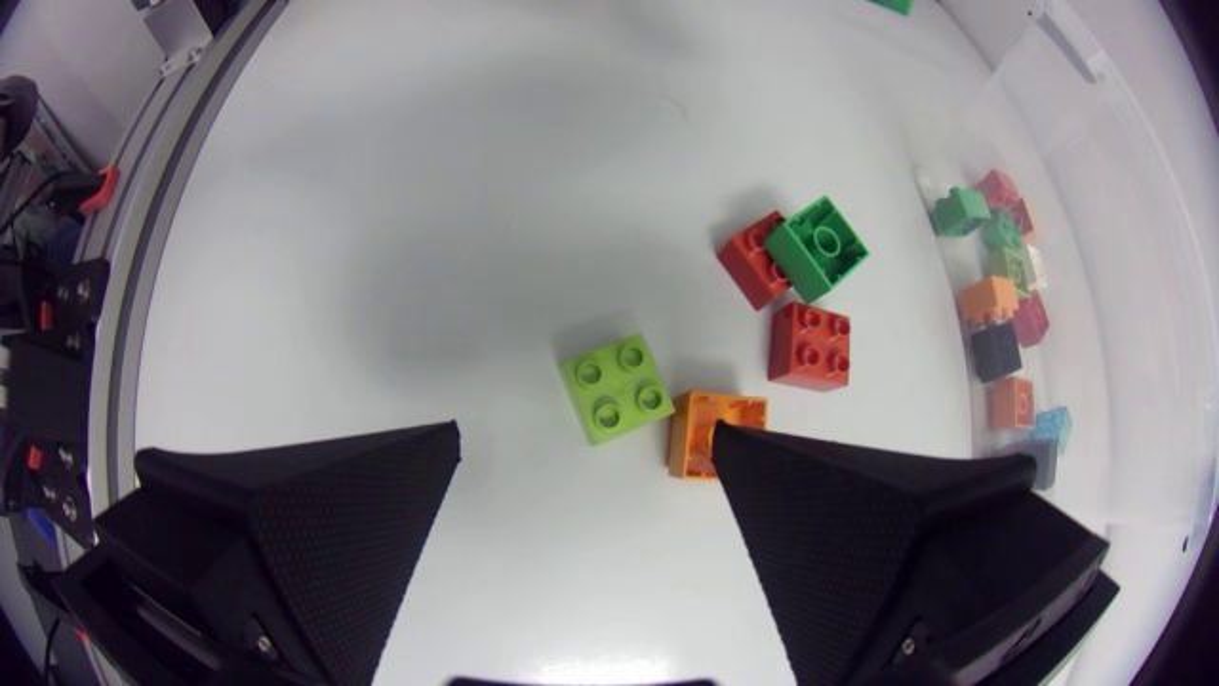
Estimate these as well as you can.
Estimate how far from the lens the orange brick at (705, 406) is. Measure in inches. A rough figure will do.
6 inches
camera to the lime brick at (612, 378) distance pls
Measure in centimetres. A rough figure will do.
15 centimetres
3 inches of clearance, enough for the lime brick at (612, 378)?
yes
